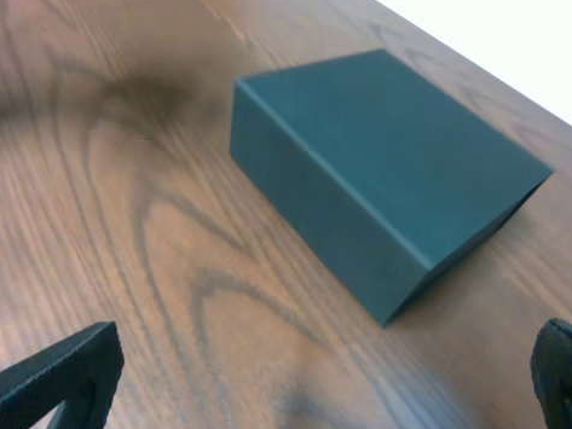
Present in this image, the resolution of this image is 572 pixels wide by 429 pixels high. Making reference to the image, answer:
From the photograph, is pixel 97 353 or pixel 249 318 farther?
pixel 249 318

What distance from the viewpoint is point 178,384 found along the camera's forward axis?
9.26 inches

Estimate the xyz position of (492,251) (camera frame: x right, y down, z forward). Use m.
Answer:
(0.191, 0.035, 0.352)

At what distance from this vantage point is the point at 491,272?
0.336m

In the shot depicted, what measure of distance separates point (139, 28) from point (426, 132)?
1.258ft

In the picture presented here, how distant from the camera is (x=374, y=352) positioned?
269mm

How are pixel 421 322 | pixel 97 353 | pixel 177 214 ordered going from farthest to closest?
pixel 177 214 > pixel 421 322 > pixel 97 353

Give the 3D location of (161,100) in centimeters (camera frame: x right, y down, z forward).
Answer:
(-12.7, -11.6, 40.6)

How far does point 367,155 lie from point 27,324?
9.50 inches

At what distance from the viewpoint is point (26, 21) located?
45.5cm

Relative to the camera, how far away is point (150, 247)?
0.293 metres

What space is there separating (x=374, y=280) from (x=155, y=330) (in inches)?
5.75

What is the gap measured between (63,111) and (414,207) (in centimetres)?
32.6

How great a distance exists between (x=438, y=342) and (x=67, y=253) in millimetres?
272

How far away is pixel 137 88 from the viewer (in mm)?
412

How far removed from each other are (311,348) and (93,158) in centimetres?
23.9

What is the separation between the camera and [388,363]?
0.872 ft

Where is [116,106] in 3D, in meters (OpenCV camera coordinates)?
(-0.164, -0.105, 0.388)

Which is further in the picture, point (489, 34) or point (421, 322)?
point (489, 34)

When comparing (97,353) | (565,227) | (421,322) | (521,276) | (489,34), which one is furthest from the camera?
(489,34)

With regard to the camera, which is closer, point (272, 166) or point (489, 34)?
point (272, 166)

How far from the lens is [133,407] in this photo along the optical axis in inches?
8.82

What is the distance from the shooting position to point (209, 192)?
33.7 cm
